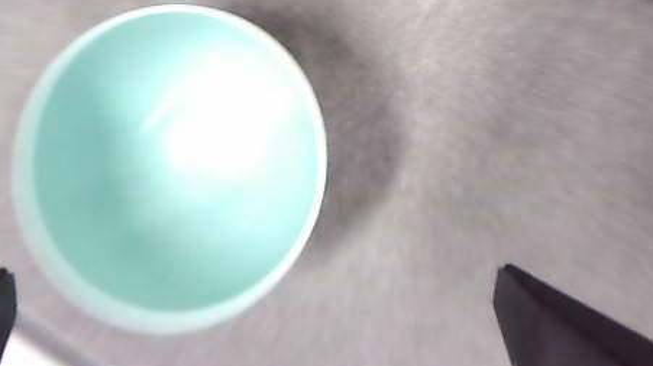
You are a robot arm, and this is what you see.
Q: What side-to-side motion aligns the claw with the teal bowl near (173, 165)?
A: left 3.7 centimeters
Q: The teal bowl: still ahead of the fingertips after they advance 30 centimeters in the direction they face? (Y/N)
A: N
